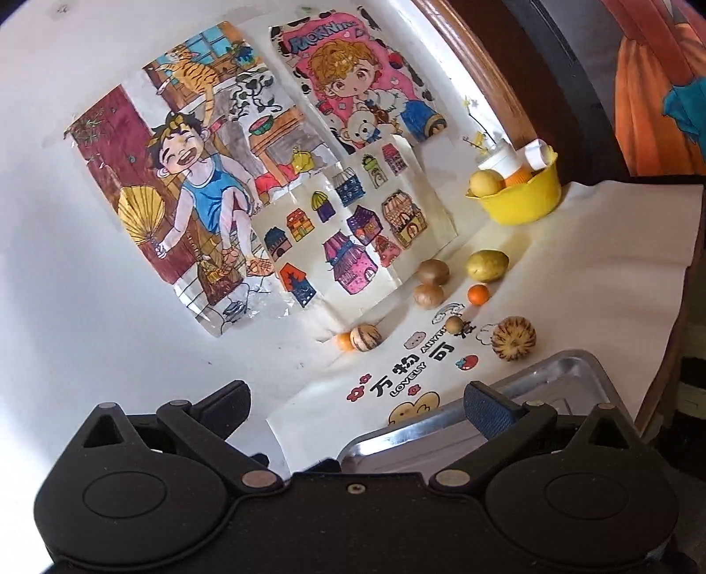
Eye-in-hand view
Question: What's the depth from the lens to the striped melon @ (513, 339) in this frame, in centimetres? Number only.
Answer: 33.2

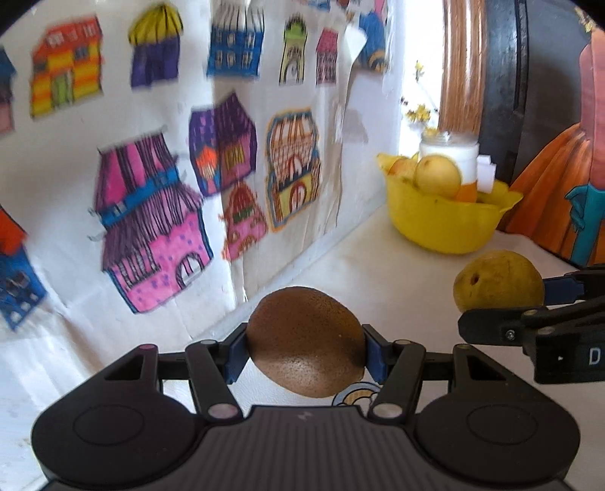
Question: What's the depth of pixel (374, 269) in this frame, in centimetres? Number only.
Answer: 33.5

